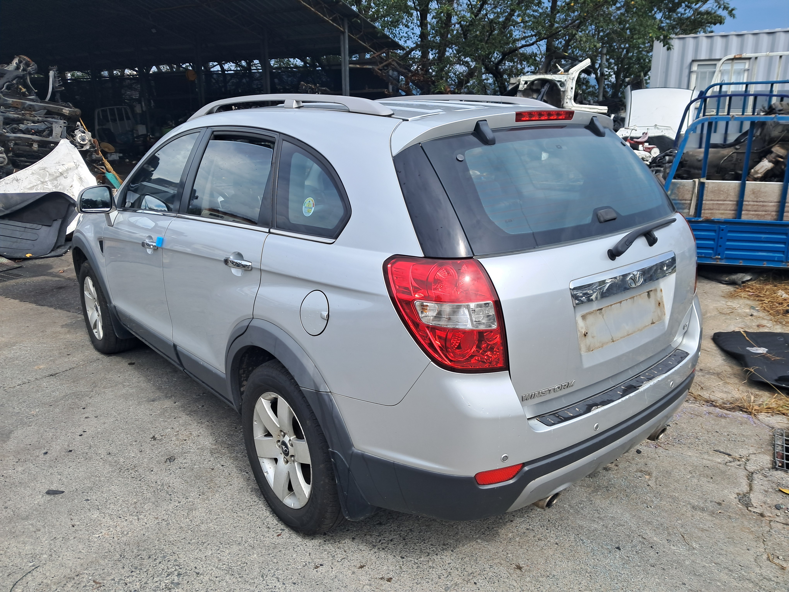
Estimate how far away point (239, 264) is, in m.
2.28
